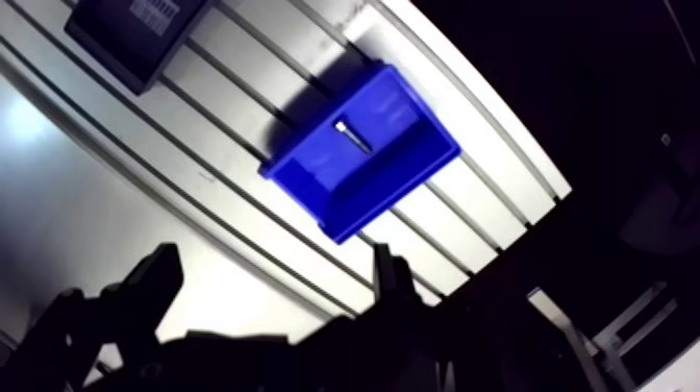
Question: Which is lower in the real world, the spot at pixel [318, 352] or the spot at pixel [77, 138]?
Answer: The spot at pixel [77, 138]

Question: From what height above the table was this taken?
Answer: About 15.7 inches

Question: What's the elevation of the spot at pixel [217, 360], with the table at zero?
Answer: About 13.2 inches

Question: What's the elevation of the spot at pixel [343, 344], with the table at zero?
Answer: About 12.9 inches

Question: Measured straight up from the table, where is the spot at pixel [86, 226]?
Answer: About 0.0 inches

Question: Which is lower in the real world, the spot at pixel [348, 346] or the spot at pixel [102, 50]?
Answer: The spot at pixel [102, 50]

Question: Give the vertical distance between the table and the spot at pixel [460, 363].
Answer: About 13.2 inches

